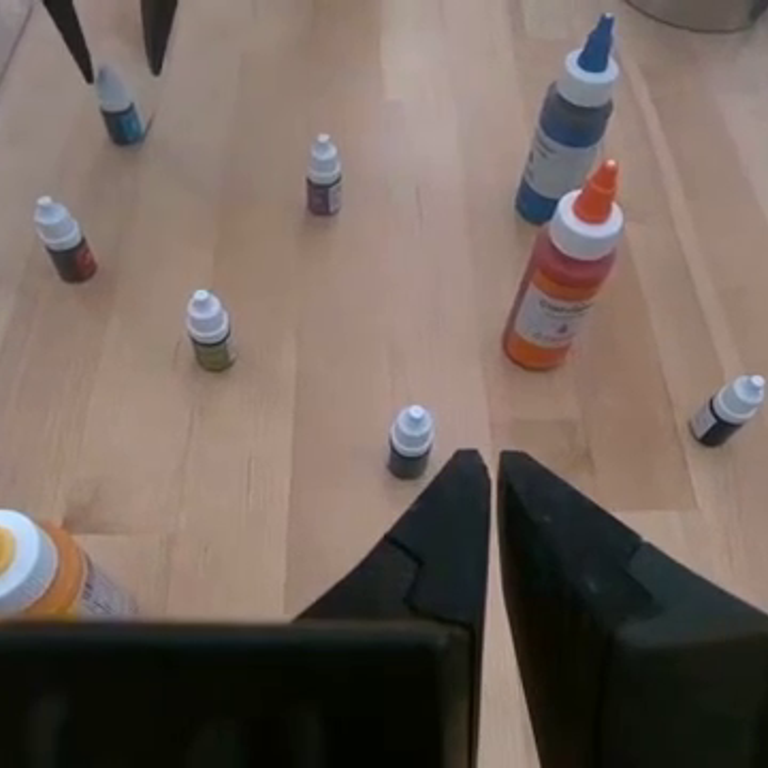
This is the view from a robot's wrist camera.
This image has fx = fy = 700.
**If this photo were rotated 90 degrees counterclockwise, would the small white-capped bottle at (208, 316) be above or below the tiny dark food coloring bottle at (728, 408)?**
Below.

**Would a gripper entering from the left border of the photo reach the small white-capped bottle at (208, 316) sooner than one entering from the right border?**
Yes.

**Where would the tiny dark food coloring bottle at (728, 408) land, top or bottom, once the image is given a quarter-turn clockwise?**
Bottom.

